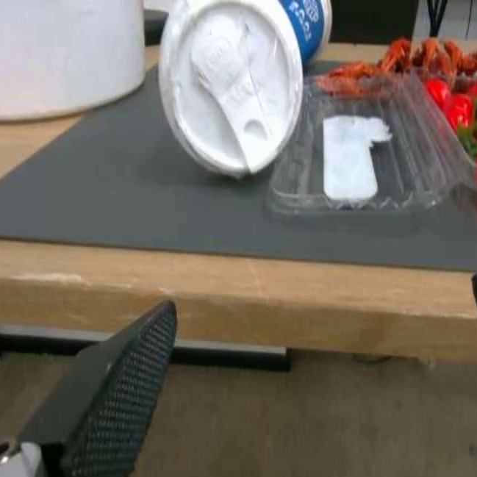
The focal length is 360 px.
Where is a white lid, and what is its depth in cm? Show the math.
Location: (230, 54)
Endpoints: (160, 88), (302, 88)
Span in pixels = 302 − 160 = 142 px
Actual span ≈ 8.3 cm
Distance = focal length × actual span ÷ span in pixels = 360 × 8.3 ÷ 142 = 21.0 cm
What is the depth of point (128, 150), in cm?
27.3
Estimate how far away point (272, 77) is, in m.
0.212
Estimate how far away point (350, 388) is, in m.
1.069
